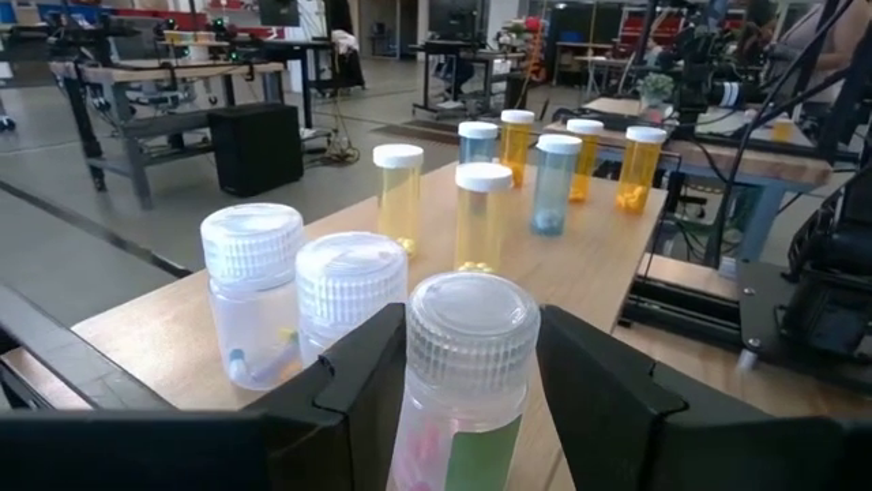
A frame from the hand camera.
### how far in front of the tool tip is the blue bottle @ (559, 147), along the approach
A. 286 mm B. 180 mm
B

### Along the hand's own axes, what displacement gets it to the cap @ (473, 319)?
Left: 2 mm / up: 6 mm / back: 7 mm.

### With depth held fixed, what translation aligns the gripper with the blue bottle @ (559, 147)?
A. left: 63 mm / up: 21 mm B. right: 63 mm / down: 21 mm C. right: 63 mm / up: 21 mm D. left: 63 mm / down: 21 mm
C

